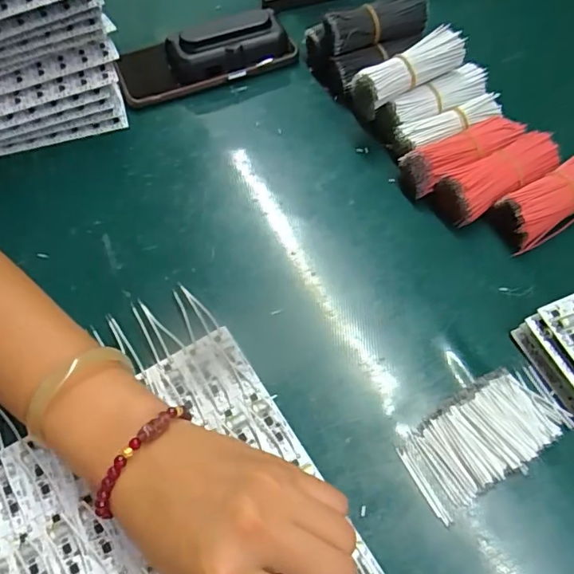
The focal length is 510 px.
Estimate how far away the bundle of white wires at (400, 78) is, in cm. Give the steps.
Opposite edges: (353, 105), (463, 37)
Actual size ~ 10.3 cm
Apparent size = sqrt((463 - 353)**2 + (105 - 37)**2) = 129 px
Distance from the camera = focal length * actual size / apparent size = 510 * 10.3 / 129 = 40.7 cm
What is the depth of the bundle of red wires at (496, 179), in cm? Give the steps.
Opposite edges: (438, 211), (552, 138)
Actual size ~ 9.9 cm
Apparent size = sqrt((552 - 438)**2 + (211 - 138)**2) = 135 px
Distance from the camera = focal length * actual size / apparent size = 510 * 9.9 / 135 = 37.4 cm
